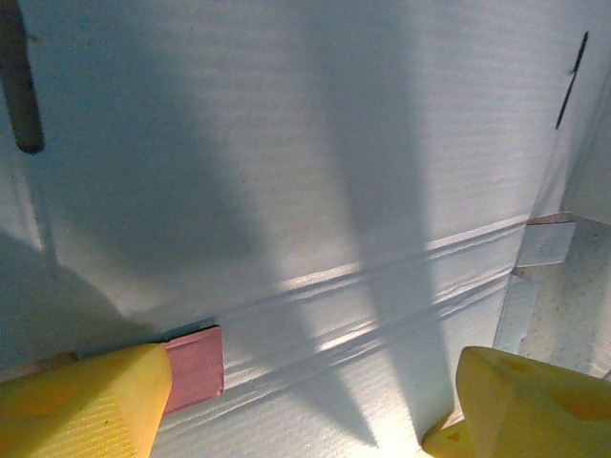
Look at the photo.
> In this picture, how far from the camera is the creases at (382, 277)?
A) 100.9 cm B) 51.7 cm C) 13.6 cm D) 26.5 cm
C) 13.6 cm
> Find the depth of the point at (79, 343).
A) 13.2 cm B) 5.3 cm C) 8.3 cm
C) 8.3 cm
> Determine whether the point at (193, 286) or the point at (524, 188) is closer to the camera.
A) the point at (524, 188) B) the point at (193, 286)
B) the point at (193, 286)
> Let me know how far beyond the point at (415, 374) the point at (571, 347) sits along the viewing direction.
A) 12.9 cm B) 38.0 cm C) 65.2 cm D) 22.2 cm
A) 12.9 cm
